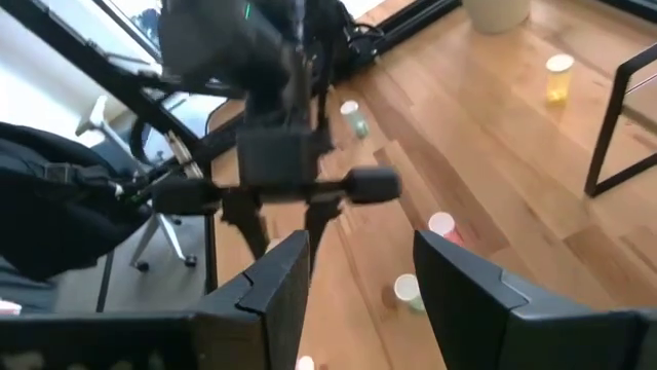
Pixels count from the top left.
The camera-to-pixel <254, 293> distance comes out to 6 centimeters.
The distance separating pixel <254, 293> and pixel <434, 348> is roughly 34 centimeters.
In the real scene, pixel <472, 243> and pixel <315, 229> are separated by 23 centimeters, point to point.
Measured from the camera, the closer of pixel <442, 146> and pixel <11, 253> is pixel <442, 146>.
